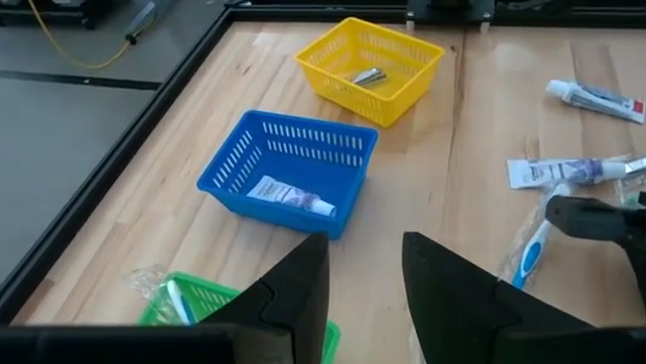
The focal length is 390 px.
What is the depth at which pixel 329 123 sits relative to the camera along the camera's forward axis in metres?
0.41

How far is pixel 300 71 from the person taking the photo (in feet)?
1.85

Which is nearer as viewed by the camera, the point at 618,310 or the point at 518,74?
the point at 618,310

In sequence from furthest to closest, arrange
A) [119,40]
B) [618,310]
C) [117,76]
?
[119,40], [117,76], [618,310]

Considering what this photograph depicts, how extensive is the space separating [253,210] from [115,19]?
2.91 m

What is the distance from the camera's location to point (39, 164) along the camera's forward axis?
6.074 feet

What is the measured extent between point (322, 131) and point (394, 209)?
0.361 feet

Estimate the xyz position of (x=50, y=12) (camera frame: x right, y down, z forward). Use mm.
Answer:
(-1815, -1127, 2620)

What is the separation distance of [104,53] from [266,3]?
2190mm

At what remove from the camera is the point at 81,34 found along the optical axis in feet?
8.63

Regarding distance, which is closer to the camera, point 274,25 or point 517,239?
point 517,239

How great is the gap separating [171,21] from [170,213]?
8.336 ft

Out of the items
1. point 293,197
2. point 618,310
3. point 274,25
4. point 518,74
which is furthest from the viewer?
point 274,25

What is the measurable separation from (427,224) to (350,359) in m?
0.14

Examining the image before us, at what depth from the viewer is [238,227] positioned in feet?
1.34

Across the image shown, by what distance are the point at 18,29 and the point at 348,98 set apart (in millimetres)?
3338

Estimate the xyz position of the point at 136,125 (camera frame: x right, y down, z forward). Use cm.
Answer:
(-24.5, -7.4, 51.9)

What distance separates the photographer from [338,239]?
0.38m

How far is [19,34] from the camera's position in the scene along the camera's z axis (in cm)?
275.0

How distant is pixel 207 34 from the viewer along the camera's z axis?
2.111ft

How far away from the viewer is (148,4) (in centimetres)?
268.7

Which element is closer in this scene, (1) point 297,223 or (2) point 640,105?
(1) point 297,223

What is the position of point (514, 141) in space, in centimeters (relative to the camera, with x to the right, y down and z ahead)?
(21.1, -4.5, 42.4)
